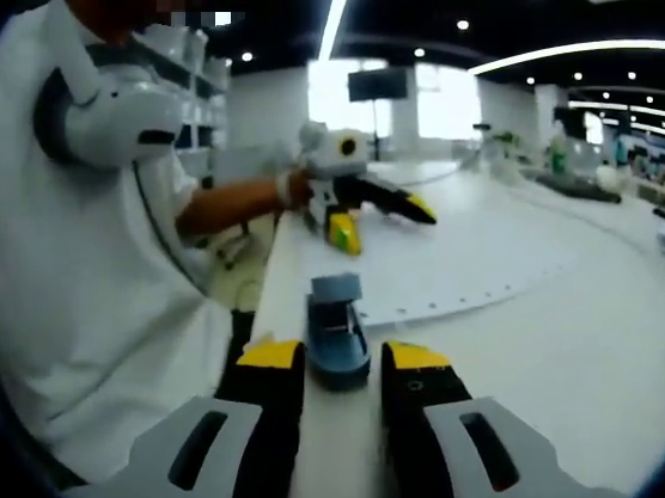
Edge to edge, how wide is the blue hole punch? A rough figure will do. 1 inch.
